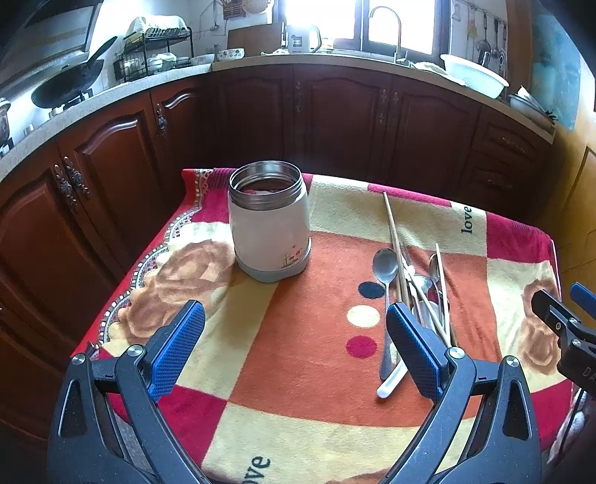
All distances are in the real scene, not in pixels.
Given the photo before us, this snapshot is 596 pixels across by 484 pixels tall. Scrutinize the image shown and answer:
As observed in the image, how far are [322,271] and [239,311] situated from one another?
124 millimetres

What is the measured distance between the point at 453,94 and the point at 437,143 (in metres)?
0.249

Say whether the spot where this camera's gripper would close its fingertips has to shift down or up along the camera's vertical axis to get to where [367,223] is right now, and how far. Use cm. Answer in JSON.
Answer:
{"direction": "up", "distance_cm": 6.9}

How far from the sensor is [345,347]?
23.7cm

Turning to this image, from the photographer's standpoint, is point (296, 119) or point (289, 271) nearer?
point (289, 271)

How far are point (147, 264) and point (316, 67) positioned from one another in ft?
3.016

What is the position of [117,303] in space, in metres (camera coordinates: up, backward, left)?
(-0.092, -0.270, 0.276)

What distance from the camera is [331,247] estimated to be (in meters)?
0.344

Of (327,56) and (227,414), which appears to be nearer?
(227,414)

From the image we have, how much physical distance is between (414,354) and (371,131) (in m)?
0.998

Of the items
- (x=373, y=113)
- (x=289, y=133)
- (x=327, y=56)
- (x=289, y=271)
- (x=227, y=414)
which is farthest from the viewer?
(x=289, y=133)

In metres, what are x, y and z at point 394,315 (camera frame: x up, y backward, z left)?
(-0.035, -0.102, -0.049)

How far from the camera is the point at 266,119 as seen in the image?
0.953m

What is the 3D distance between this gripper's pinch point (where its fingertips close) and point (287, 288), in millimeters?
166

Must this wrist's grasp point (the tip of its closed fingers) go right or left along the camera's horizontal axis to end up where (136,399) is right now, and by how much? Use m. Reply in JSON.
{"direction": "left", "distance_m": 0.048}

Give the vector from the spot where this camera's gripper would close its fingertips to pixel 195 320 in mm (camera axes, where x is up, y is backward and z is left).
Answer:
(-3, 29, 49)

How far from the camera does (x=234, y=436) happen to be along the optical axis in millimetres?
163

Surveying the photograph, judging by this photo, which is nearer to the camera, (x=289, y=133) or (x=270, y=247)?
(x=270, y=247)

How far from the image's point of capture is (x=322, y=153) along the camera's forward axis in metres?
1.022

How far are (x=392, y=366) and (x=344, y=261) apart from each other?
0.162 metres

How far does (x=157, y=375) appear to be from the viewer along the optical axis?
6.2 centimetres

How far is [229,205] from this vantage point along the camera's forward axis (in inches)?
9.77

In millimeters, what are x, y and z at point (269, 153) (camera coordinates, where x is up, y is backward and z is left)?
(453, -1085, 126)

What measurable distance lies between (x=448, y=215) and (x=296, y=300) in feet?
0.970

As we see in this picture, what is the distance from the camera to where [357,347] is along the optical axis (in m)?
0.236

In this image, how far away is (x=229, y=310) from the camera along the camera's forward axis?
270 mm

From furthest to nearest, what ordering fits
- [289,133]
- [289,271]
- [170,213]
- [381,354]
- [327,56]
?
[289,133] → [170,213] → [327,56] → [289,271] → [381,354]
